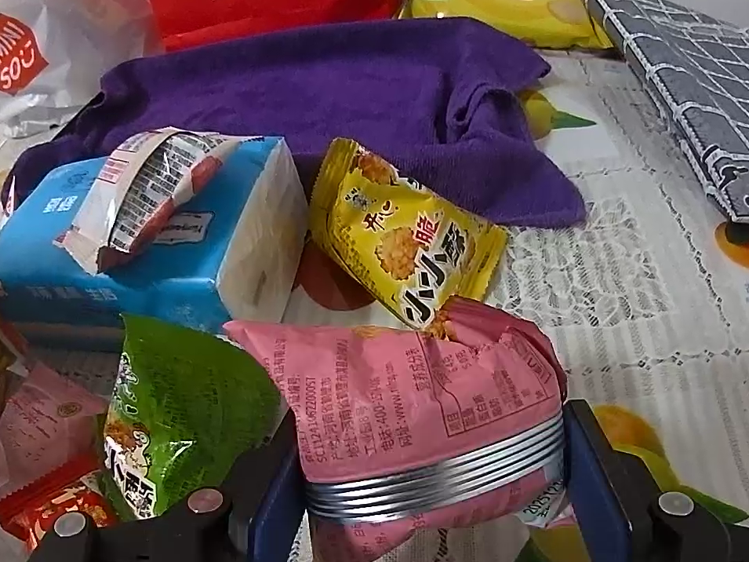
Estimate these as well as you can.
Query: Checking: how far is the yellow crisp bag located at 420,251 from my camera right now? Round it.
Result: Roughly 18 centimetres.
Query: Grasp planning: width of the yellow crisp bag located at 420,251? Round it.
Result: I'd put it at 4 centimetres.
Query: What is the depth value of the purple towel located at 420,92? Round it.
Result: Close to 31 centimetres.
